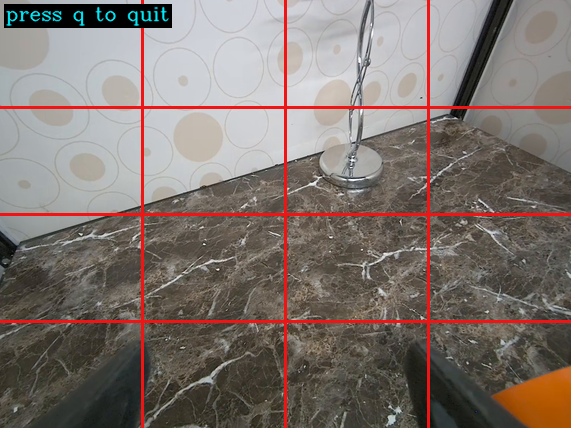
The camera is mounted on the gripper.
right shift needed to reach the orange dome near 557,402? yes
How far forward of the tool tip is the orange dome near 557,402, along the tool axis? 3.6 centimeters or so.
